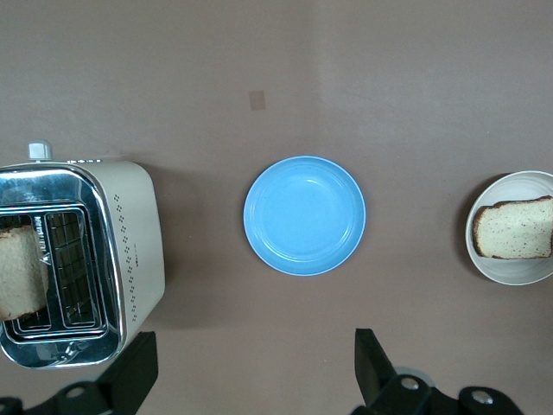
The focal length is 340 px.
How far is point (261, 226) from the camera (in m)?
0.55
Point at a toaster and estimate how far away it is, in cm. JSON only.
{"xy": [122, 251], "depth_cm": 40.3}
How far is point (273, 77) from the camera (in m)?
0.52
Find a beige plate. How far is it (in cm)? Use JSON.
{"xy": [510, 272], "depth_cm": 57.9}
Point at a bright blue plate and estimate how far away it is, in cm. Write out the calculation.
Pixel: (304, 217)
Endpoints: (243, 216), (365, 216)
Size in pixels = 365 - 243 = 122 px
True size ≈ 19.9 cm
Distance = focal length × true size / size in pixels = 340 × 19.9 / 122 = 55.5 cm
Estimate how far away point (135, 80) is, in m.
0.52
